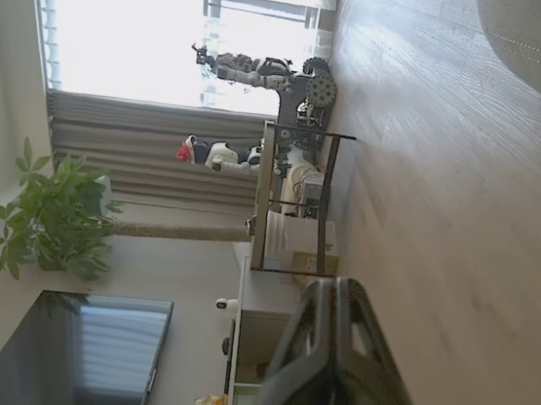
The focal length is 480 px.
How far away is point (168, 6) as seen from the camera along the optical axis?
3898mm

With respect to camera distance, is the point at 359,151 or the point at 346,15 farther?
the point at 346,15

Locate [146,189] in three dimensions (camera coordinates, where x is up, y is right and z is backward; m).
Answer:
(0.108, -1.070, -4.427)

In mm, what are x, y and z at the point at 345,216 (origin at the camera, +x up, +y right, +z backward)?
(-79, 406, -2592)

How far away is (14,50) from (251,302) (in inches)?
118.08

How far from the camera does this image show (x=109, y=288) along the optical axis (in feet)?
10.835

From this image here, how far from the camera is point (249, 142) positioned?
13.568 ft

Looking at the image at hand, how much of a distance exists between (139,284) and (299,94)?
168.6 centimetres

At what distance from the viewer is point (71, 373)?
2.614 meters

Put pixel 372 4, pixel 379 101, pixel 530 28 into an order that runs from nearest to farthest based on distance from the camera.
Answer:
pixel 530 28, pixel 379 101, pixel 372 4

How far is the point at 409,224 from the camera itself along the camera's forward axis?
152.3 centimetres

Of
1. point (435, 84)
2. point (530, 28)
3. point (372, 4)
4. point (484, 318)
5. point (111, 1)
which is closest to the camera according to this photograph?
point (530, 28)

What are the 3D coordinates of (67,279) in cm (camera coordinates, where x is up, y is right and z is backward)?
(-52.6, -134.7, -342.7)

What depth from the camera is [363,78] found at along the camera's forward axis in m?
2.512

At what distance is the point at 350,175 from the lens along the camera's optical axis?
102.03 inches

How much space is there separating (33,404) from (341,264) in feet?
5.410

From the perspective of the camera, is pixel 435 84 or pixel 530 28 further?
pixel 435 84

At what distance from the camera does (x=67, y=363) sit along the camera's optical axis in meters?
2.669

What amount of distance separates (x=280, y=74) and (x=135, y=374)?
84.03 inches

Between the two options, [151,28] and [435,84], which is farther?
[151,28]

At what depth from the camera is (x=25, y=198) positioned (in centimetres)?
373.0

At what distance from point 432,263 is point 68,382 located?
205.4 cm

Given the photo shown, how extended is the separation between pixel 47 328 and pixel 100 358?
46.5 cm
